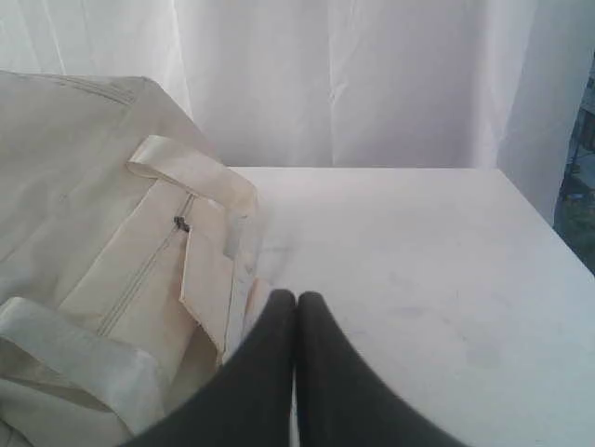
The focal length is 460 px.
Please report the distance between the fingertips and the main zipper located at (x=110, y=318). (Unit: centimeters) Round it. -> 23 centimetres
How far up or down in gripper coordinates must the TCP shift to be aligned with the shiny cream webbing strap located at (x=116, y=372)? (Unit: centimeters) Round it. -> down: 12 centimetres
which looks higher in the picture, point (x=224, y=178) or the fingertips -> point (x=224, y=178)
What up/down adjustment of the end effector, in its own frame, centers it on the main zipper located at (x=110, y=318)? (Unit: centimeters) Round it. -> down: 11 centimetres
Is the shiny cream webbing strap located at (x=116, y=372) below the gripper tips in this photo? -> yes
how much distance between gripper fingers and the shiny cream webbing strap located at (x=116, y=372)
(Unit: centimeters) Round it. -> 20 centimetres
